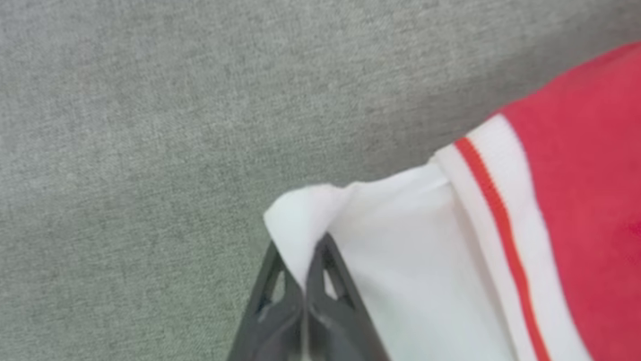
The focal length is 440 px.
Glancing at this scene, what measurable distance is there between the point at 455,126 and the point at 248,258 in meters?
0.080

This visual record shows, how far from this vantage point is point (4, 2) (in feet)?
0.557

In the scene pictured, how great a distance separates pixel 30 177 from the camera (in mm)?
159

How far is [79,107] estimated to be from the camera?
0.522 ft

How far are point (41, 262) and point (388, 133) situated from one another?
0.434ft

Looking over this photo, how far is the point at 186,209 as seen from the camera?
0.150 metres

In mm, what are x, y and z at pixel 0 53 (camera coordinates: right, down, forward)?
(-127, -50, 167)

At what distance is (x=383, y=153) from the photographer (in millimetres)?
144

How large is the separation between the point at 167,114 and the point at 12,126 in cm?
6.4

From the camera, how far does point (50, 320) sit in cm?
15.4

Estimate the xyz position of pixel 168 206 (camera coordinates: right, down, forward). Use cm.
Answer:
(-5.3, 0.9, 15.1)

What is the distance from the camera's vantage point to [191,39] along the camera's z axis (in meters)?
0.156

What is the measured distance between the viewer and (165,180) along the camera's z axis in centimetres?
15.2

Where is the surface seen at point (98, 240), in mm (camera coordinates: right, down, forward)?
(-79, 21, 154)

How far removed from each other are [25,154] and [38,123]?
1.3 cm

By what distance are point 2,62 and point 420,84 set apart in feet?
0.527

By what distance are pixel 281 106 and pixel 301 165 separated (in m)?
0.022

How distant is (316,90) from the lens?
148 mm
